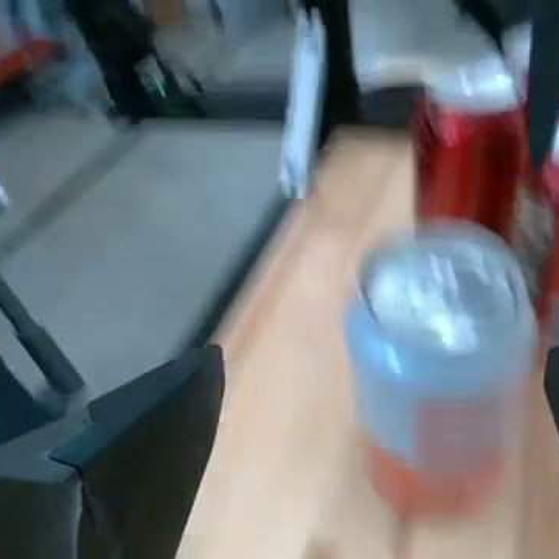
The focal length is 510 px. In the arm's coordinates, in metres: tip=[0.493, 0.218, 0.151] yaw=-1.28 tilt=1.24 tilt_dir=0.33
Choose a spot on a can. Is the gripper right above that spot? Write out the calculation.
Can: at (440, 365)
Spot straight below the gripper: below the picture
Error right in the picture ≈ 0.016 m
Error up in the picture ≈ 0.026 m
Picture right, in the arm's axes = (cos(yaw), sin(yaw)) = (cos(-1.28), sin(-1.28)) = (0.287, -0.958)
Picture up, in the arm's axes = (-sin(yaw), cos(yaw)) = (0.958, 0.287)
Move = error right × picture right + error up × picture up = 0.016 × (0.287, -0.958) + 0.026 × (0.958, 0.287) = (0.029, -0.008) m
Goal = tip + move = (0.493, 0.218) + (0.029, -0.008) = (0.522, 0.210) m
Distance to move = √(0.029² + (-0.008)²) = 0.030 m
Lined up (within 0.02 m)? 0.030 ≥ 0.02, so no
